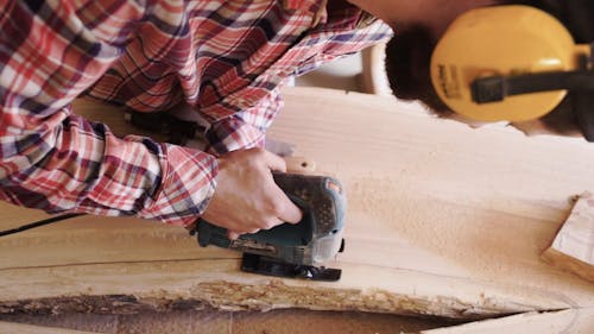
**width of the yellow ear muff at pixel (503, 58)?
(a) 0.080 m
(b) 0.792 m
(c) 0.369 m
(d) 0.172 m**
(a)

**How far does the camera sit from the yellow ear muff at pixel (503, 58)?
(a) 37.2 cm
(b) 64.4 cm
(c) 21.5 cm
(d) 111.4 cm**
(b)

